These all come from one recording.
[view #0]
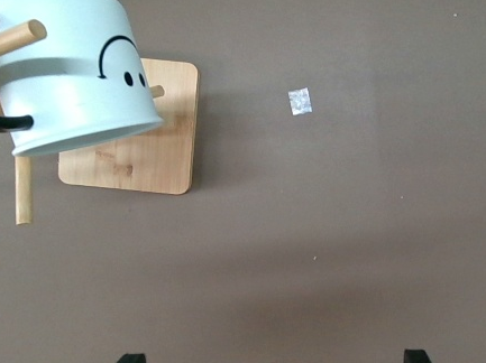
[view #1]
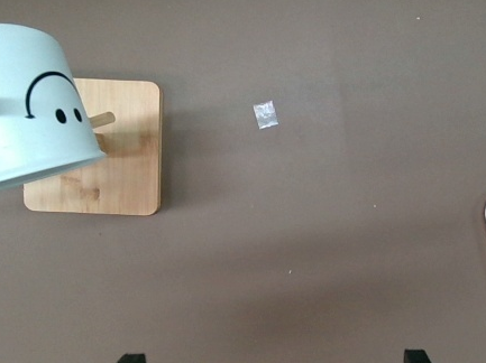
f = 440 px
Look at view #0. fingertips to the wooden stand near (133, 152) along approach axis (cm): 37.5
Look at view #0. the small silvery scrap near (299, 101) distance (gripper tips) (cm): 41.5
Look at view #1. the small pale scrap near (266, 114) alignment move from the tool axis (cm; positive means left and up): (+3.8, +13.0)
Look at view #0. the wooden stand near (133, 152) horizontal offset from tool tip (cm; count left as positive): +20.2
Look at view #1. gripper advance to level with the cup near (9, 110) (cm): 8.8
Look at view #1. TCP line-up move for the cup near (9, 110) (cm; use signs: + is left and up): (+15.7, +10.4)
